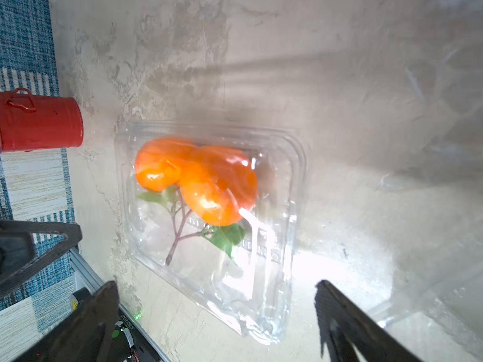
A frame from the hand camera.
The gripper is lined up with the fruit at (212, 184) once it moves 5 millimeters to the left and 12 millimeters up.
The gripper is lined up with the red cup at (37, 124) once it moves 308 millimeters to the left and 13 millimeters up.
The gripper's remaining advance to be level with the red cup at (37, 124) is 281 millimeters.
